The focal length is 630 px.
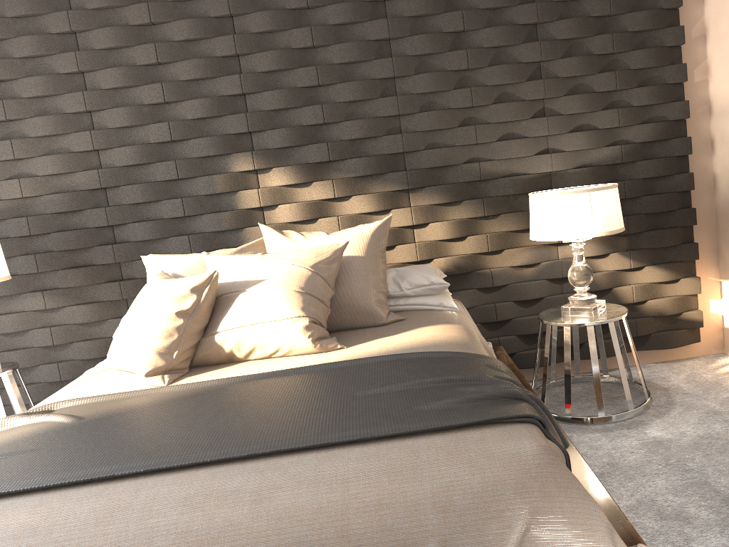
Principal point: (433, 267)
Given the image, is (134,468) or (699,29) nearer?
(134,468)

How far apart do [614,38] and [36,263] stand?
331 cm

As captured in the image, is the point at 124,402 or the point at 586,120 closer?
the point at 124,402

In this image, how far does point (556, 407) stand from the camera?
3.22m

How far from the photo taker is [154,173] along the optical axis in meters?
3.32

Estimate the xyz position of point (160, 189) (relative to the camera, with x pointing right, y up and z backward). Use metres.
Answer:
(-1.45, 0.41, -3.32)

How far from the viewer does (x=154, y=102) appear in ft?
10.7

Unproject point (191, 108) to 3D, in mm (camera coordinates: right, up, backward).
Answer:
(-1262, 829, -3276)

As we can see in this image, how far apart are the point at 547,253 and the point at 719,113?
122 cm

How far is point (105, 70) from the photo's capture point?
3220 mm

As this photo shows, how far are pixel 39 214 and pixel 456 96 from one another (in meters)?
2.30

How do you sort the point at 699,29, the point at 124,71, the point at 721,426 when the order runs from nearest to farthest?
the point at 721,426
the point at 124,71
the point at 699,29

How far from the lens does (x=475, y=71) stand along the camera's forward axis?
133 inches

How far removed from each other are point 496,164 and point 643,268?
1039 mm

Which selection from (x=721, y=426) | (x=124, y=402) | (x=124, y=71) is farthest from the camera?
(x=124, y=71)

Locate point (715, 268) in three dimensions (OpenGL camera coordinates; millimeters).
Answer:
(1660, -9, -3691)

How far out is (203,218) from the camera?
11.0ft

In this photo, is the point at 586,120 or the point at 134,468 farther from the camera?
the point at 586,120

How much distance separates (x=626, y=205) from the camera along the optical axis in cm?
355

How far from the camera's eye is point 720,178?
354cm

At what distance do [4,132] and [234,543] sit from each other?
9.55 feet

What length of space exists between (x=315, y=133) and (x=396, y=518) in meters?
2.42

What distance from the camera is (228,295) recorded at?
96.7 inches
